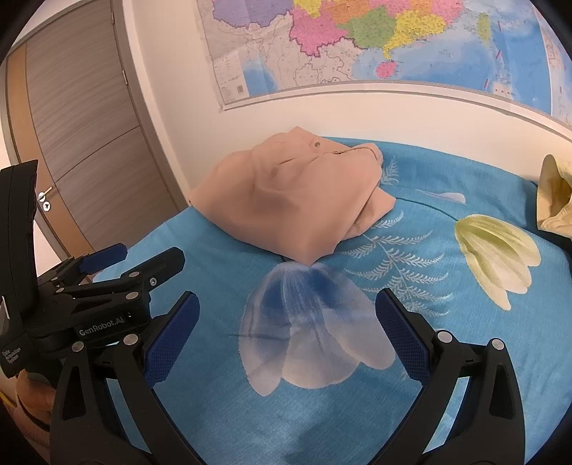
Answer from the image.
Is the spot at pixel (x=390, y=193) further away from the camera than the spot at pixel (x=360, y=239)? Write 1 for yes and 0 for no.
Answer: 1
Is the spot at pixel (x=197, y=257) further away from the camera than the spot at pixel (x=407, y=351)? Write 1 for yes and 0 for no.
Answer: 1
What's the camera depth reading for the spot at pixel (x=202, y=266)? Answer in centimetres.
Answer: 22.8 centimetres, roughly.
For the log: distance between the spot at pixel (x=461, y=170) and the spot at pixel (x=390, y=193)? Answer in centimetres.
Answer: It's about 12.3 centimetres.
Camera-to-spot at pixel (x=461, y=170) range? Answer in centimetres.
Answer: 23.2 centimetres, roughly.
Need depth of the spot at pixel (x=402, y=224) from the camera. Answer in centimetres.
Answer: Somewhere near 22.6 centimetres.
